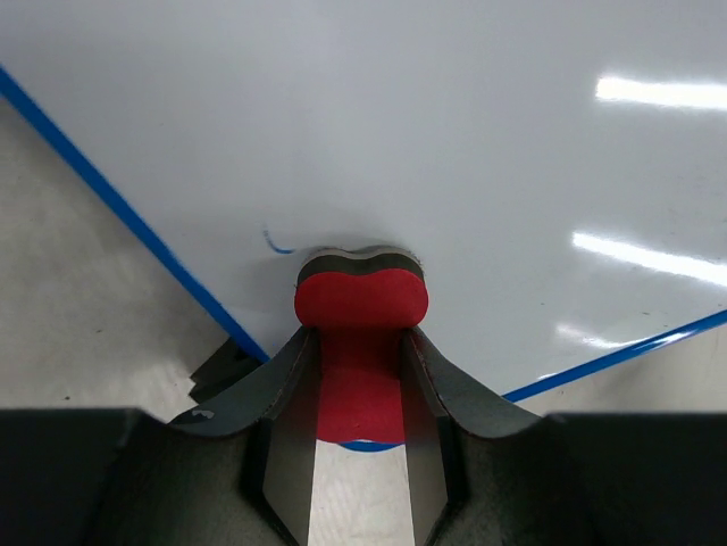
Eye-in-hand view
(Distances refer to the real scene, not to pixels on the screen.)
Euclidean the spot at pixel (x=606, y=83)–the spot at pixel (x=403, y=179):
0.06 meters
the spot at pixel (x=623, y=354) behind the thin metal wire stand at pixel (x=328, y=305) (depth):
no thin metal wire stand in view
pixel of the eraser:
(x=361, y=305)
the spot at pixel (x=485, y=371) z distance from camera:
0.16 meters
